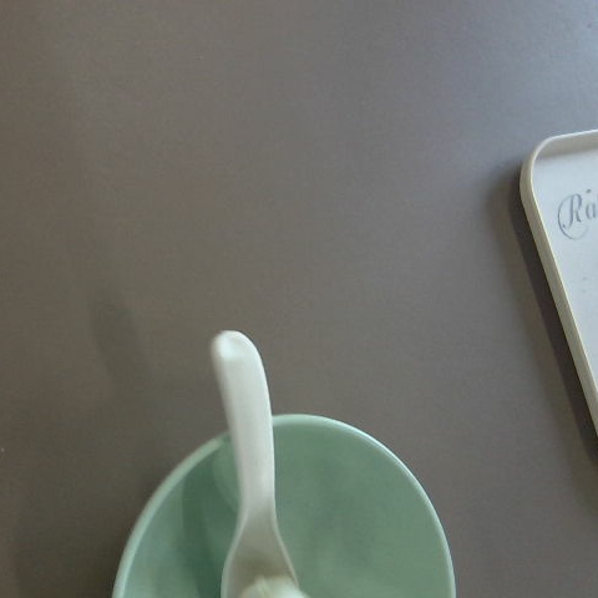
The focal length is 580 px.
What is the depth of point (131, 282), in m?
0.264
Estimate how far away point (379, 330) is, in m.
0.303
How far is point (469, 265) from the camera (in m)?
0.330
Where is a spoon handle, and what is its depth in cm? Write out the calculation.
Position in the image: (261, 482)
Edges: (228, 426), (271, 419)
Size in the image = √((271 − 228)² + (426 − 419)²) = 44 px
Real size ≈ 1.6 cm
Distance from the camera = focal length × real size ÷ size in the image = 580 × 1.6 ÷ 44 = 21.1 cm
